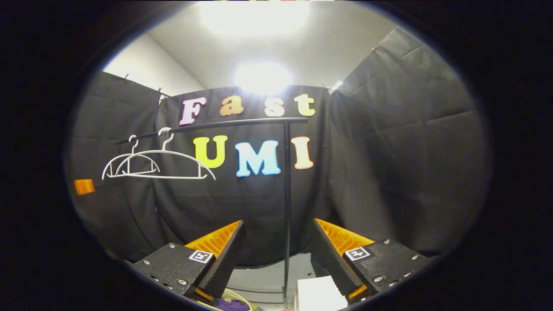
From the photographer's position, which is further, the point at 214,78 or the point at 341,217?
the point at 214,78

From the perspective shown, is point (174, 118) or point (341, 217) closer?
point (341, 217)

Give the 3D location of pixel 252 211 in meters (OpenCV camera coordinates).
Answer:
(-0.210, 0.504, 1.091)

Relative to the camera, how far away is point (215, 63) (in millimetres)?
1993

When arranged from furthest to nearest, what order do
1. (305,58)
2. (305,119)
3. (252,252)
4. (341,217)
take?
(305,58) > (252,252) > (341,217) > (305,119)

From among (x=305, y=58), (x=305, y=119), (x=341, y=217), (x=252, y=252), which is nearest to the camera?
(x=305, y=119)

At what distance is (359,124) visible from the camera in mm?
768

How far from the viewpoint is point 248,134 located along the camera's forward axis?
3.865ft

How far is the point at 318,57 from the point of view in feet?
6.592

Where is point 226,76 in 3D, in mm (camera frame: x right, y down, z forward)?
(-1183, -2169, 2514)

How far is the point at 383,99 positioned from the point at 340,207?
2.673 feet

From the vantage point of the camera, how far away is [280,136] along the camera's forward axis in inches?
46.34

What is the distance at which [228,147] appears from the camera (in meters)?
1.150

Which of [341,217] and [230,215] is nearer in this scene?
[341,217]

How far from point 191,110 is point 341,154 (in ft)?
5.059

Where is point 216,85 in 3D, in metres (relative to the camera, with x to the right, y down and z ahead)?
(-1.549, -2.116, 2.807)

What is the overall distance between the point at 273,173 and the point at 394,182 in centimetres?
88.9

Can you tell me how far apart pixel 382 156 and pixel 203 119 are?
4.997 ft

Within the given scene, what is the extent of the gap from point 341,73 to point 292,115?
2.640m

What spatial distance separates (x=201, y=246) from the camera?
0.263 feet

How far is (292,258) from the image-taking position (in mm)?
1162

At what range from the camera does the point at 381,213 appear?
0.534 metres

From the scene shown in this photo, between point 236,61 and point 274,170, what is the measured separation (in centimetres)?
264.7
